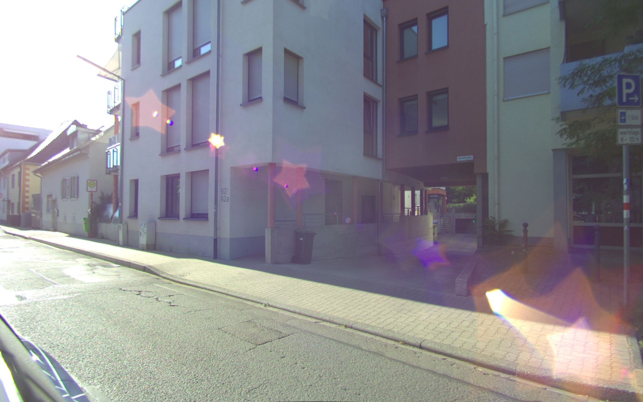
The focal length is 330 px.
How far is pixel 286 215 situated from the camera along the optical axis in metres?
11.7

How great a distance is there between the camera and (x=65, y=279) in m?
8.57

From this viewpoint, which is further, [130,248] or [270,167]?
[130,248]

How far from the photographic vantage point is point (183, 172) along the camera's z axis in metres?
11.4

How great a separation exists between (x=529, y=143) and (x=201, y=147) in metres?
10.6

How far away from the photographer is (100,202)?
18.5 meters

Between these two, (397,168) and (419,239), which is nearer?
(397,168)

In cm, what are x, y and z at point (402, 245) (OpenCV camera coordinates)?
(389, 202, 1522)

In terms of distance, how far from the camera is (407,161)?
511 inches

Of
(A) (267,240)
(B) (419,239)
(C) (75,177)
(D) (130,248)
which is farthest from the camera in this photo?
(C) (75,177)

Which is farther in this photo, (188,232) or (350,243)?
(350,243)

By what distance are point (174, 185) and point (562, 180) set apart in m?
12.5

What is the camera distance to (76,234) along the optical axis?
1960cm

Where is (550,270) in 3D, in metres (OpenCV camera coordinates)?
(5.46, 1.59, 7.79)

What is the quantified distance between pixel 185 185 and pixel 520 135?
1110 cm

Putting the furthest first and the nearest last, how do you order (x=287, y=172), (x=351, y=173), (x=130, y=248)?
(x=130, y=248) → (x=351, y=173) → (x=287, y=172)

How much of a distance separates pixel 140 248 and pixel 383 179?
9747mm

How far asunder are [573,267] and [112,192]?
18390mm

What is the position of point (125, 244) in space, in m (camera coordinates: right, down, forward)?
(-8.03, 1.84, 14.06)

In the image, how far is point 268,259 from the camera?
10620mm

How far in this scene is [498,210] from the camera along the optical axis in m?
10.8

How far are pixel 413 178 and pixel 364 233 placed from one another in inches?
152

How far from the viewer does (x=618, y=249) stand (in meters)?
9.38
